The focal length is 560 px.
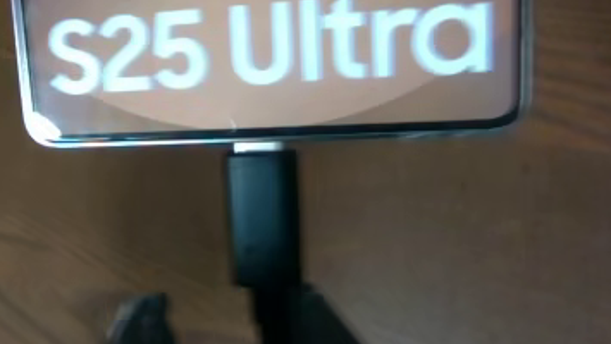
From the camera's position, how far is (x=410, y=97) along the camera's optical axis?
8.5 cm

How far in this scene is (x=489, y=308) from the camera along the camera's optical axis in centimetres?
36.8

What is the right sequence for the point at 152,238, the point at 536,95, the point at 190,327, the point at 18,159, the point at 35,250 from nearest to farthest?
the point at 536,95, the point at 190,327, the point at 152,238, the point at 35,250, the point at 18,159

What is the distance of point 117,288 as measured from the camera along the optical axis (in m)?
0.47

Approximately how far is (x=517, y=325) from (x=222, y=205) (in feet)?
0.72

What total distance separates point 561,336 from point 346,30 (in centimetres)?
32.2

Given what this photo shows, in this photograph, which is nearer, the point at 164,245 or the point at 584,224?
the point at 584,224

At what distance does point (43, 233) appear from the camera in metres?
0.52

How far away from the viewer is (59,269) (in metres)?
0.50

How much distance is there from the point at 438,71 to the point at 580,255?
31.2cm

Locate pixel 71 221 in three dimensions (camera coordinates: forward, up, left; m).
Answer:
(0.507, -0.048, 0.222)

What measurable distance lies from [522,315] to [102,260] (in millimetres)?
329

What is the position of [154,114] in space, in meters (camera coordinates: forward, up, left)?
(0.087, 0.009, 0.024)

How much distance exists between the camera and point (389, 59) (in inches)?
3.30

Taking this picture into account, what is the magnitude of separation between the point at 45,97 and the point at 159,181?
1.329 ft

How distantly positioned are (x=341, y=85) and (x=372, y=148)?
13.18 inches

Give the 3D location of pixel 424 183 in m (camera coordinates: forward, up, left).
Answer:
(0.399, -0.007, -0.078)

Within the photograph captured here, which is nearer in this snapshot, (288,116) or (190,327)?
(288,116)

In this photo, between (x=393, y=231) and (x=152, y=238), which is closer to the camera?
(x=393, y=231)

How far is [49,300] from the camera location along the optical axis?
49.4 centimetres

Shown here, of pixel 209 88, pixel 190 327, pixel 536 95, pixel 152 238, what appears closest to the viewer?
pixel 209 88

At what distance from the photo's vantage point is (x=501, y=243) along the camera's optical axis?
374 mm

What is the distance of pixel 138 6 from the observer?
82mm
